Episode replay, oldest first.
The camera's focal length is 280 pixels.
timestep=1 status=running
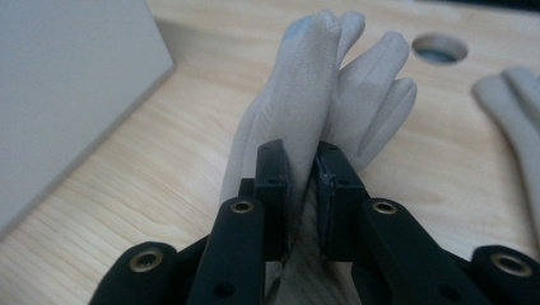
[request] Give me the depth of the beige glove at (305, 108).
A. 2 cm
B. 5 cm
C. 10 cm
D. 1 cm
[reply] C. 10 cm
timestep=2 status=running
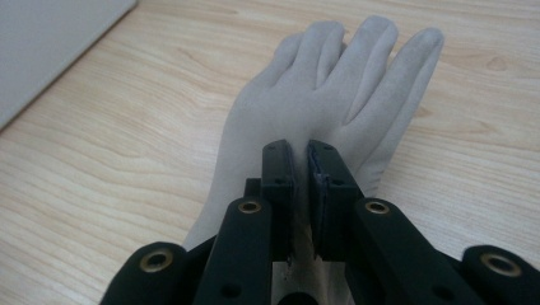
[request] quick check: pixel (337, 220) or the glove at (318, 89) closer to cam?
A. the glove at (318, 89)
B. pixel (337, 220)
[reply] B. pixel (337, 220)
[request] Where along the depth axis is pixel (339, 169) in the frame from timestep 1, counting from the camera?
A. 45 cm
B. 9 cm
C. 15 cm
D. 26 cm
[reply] B. 9 cm
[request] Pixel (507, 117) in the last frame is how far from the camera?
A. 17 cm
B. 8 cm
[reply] A. 17 cm
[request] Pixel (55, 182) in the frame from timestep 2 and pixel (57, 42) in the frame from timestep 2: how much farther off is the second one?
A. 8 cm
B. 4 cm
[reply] B. 4 cm
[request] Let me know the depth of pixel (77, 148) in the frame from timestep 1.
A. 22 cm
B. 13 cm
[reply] A. 22 cm
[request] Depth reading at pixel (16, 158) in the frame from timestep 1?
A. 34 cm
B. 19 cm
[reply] B. 19 cm
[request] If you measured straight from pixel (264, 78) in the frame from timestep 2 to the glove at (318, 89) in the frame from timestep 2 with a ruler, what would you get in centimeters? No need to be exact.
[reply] 3 cm
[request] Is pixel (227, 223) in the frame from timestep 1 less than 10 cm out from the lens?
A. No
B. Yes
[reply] B. Yes
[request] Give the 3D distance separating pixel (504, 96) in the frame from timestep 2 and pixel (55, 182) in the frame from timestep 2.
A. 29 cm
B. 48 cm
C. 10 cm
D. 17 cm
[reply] A. 29 cm
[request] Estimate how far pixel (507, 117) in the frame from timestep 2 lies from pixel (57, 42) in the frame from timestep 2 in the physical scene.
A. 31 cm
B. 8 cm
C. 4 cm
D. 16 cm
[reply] A. 31 cm
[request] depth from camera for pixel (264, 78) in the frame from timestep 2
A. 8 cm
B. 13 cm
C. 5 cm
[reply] B. 13 cm
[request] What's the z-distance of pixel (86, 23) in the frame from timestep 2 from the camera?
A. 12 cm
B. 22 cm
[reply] B. 22 cm
